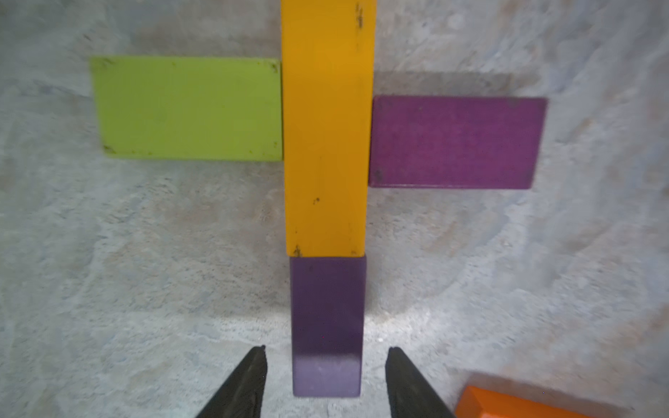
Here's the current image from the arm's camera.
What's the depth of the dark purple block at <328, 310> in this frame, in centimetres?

That's 9.1cm.

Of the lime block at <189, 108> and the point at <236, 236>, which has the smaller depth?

The lime block at <189, 108>, it seems.

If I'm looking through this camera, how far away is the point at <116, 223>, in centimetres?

9.6cm or so.

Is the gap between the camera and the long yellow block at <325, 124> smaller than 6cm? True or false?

false

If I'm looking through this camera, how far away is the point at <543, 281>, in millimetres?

Close to 107mm.

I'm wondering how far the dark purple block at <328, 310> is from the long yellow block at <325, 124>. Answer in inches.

~2.5in

